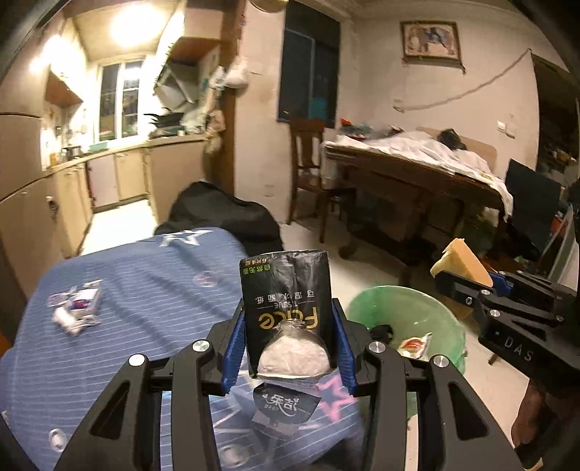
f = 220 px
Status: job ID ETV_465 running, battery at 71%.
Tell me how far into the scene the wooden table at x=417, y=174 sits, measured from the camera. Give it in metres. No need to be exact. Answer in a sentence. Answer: The picture puts the wooden table at x=417, y=174 at a depth of 0.7 m.
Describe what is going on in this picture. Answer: Two black robot arms are working over a blue patterned surface in a home, one holding up a black packet and the other a pale yellow block, with a kitchen area and a cluttered table behind them.
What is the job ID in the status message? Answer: The job ID is ETV_465.
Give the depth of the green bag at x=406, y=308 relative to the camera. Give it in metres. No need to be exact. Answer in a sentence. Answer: Seen from the camera, the green bag at x=406, y=308 lies at a depth of 0.4 m.
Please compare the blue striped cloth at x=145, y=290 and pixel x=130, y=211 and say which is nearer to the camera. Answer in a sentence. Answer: Depth-wise, of the blue striped cloth at x=145, y=290 and pixel x=130, y=211, the nearer is the blue striped cloth at x=145, y=290.
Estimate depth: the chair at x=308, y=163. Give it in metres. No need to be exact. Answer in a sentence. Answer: The z-distance from the camera to the chair at x=308, y=163 is 1.8 m.
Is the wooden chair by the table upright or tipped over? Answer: The wooden chair is standing upright.
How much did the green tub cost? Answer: Can't tell from the photo.
